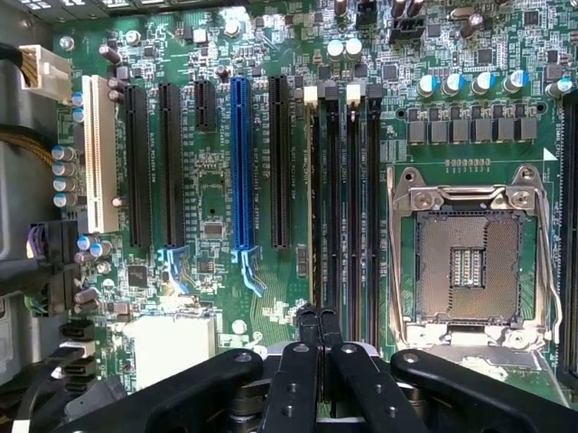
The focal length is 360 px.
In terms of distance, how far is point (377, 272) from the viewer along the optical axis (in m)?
0.19

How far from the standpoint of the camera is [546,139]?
173mm

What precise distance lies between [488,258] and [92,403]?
0.20 m

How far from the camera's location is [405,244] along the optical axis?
0.18 meters

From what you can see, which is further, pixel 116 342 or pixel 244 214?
pixel 116 342

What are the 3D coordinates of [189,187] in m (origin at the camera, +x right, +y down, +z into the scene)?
(-0.056, -0.019, 0.202)

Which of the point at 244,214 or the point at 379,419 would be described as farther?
the point at 244,214

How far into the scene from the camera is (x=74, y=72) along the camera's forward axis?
0.21 metres

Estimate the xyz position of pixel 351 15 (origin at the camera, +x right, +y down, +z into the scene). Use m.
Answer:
(0.033, -0.107, 0.184)

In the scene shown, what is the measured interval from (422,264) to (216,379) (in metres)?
0.13

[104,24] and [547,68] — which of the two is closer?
[547,68]

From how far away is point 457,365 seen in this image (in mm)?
98

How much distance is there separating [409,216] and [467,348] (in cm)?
7.2

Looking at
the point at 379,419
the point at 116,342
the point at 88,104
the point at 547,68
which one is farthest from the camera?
the point at 116,342

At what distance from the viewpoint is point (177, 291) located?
0.21m

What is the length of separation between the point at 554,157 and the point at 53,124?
10.92 inches

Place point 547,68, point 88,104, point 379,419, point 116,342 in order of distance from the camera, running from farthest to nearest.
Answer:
point 116,342 > point 88,104 > point 547,68 > point 379,419

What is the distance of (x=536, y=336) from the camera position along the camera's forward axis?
6.93 inches

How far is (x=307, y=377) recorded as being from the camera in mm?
91

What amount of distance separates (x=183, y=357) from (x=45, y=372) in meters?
0.07

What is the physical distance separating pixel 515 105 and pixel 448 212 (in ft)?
0.20

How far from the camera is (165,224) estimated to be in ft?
0.64

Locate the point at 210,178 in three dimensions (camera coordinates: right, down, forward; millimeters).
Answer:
(-43, -24, 200)
